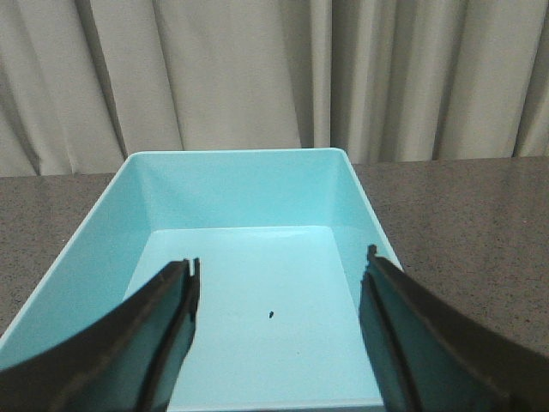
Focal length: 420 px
Input: Tell me which of the spot at pixel (45,111) and the spot at pixel (77,379) sits nearer to the lens.
Output: the spot at pixel (77,379)
Input: Nearer to camera: the spot at pixel (338,396), or the spot at pixel (343,180)?
Output: the spot at pixel (338,396)
Input: Camera distance of the spot at pixel (169,366)?
Output: roughly 0.096 metres
Input: Depth to the spot at pixel (490,311), please.
Output: roughly 0.393 metres
Input: If you measured straight from the spot at pixel (45,111) to the spot at pixel (338,396) with a ruler, what would you get?
Output: roughly 0.557 metres
Input: Checking: how far is the spot at pixel (169,366) from the spot at pixel (490,311)?
Output: roughly 0.379 metres
Input: What's the camera's distance to the spot at pixel (311,399)?
Output: roughly 0.313 metres
